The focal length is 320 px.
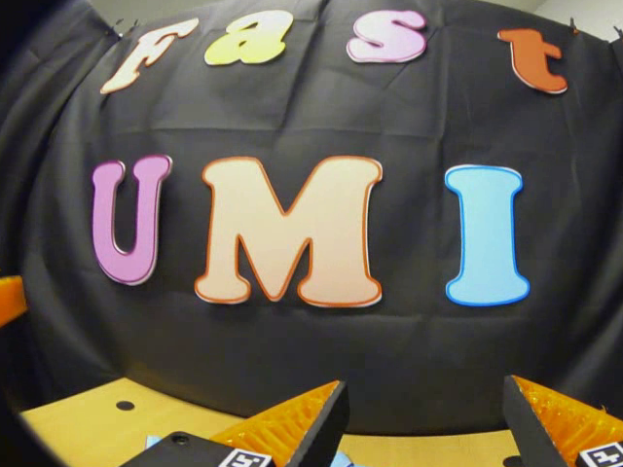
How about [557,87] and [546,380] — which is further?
[557,87]

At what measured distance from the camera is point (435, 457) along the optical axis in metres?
0.410

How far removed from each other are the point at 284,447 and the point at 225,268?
51.0 centimetres

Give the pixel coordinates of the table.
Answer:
[86, 431]

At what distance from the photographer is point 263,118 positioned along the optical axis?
607 millimetres

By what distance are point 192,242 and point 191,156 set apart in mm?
192

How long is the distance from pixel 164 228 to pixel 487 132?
70.6cm

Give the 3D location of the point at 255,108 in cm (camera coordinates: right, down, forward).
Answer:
(-14.0, -29.1, 61.0)

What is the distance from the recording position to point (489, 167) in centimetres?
53.5

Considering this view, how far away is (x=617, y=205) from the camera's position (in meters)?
0.465

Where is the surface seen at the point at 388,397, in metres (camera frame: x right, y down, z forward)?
(0.123, 0.362, 0.517)

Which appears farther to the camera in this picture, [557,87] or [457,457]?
[557,87]

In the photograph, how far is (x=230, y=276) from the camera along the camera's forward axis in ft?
1.877

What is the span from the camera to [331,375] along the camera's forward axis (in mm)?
540

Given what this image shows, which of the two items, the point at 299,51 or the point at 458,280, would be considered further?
the point at 299,51

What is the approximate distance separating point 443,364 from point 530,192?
439 mm

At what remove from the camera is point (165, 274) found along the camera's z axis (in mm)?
587

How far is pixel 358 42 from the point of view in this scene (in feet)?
2.062
